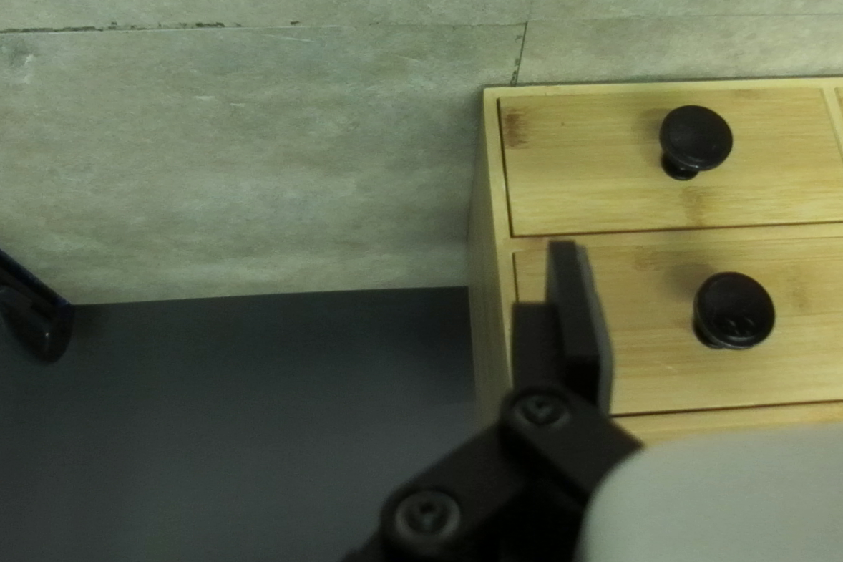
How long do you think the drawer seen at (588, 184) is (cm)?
15.3
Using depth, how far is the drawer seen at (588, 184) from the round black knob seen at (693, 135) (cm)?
4.8
